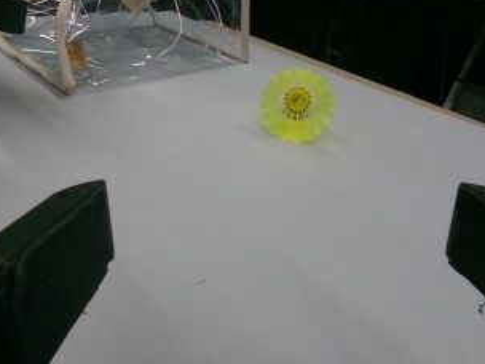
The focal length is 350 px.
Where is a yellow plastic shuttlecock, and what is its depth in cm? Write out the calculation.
Position in the image: (299, 101)
Opposite edges: (279, 136), (315, 72)
Span in the image = sqrt((315 - 279)^2 + (136 - 72)^2) = 73 px
Actual span ≈ 6.3 cm
Depth = focal length * actual span / span in the image = 350 * 6.3 / 73 = 30.2 cm
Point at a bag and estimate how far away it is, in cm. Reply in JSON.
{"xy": [150, 39], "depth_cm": 48.1}
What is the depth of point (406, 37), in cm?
165.9
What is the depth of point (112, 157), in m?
0.26
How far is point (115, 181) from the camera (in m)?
0.23
